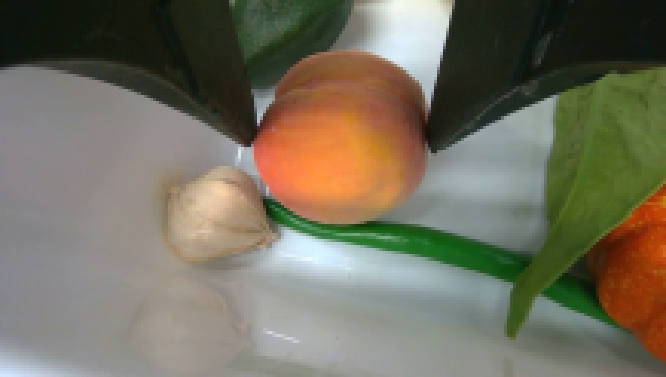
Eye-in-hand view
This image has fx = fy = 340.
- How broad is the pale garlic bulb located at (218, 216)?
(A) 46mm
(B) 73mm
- A
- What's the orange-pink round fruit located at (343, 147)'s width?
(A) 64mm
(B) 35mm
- A
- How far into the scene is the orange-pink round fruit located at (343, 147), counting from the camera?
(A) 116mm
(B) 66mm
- A
